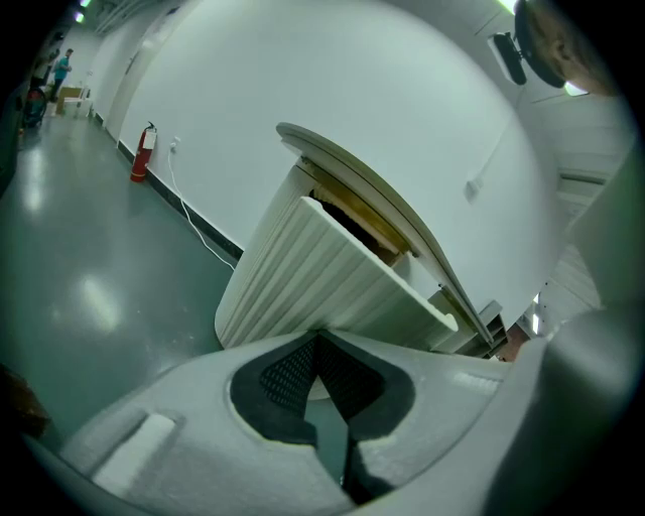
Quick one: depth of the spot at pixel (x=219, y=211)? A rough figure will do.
The camera is 823 mm from the spot at pixel (x=219, y=211).

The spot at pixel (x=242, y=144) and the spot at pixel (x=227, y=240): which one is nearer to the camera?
The spot at pixel (x=242, y=144).

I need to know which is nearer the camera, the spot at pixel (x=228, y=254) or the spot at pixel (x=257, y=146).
The spot at pixel (x=257, y=146), it seems.

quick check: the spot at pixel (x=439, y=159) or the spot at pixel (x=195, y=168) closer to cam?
Looks like the spot at pixel (x=439, y=159).

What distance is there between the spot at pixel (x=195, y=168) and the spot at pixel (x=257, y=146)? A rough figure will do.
It's about 473 mm.

